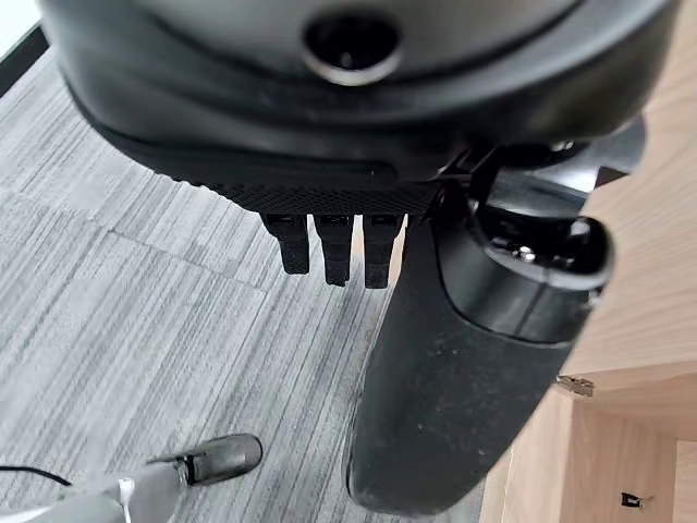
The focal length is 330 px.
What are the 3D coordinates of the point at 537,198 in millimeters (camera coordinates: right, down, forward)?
(29, -12, 54)

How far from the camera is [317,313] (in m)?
0.597

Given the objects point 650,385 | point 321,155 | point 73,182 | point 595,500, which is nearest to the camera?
point 321,155

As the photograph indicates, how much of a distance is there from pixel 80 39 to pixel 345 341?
22.41 inches

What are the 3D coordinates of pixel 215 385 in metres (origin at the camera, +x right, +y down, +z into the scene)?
(-0.244, 0.181, 0.541)

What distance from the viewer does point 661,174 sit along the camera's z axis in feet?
0.658

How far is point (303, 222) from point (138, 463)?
577 mm

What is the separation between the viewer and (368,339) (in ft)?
1.967

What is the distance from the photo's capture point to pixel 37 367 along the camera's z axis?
0.508 metres

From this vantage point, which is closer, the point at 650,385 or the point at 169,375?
the point at 650,385

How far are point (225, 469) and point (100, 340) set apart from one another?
0.290 meters

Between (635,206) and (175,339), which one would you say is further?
(175,339)

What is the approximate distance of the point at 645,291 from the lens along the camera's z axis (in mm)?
274

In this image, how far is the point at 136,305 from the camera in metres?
0.555

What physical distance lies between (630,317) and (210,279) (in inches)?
23.14

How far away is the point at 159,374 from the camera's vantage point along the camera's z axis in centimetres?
53.3

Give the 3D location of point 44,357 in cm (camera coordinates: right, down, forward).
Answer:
(-50.2, 13.1, 51.4)

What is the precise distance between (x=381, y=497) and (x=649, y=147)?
24.0cm

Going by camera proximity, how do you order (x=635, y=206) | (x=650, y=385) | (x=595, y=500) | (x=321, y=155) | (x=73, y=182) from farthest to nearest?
(x=73, y=182), (x=595, y=500), (x=650, y=385), (x=635, y=206), (x=321, y=155)

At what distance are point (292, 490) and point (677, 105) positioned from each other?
0.624 metres

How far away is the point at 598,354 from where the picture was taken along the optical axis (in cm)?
37.5

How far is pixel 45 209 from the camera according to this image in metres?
0.575

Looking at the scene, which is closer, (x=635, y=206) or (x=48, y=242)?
(x=635, y=206)
